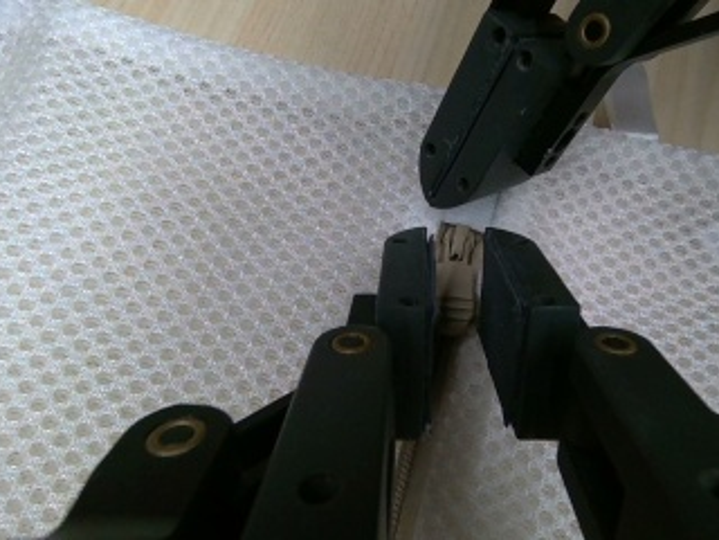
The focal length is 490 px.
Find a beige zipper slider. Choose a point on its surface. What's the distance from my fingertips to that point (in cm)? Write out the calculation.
Where the fingertips would meet: pixel (464, 302), depth ≈ 11.4 cm
Beige zipper slider: pixel (457, 275), depth ≈ 10.1 cm
Ahead = object depth - fingertip depth = 10.1 - 11.4 = -1.3 cm
Right of the fingertips ≈ -0.2 cm
Down from the fingertips ≈ -0.6 cm
Distance = √(ahead² + right² + down²) = √((-1.3)² + (-0.2)² + (-0.6)²) = 1.4 cm
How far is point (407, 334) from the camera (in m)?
0.071
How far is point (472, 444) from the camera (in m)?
0.106
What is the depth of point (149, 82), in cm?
12.4
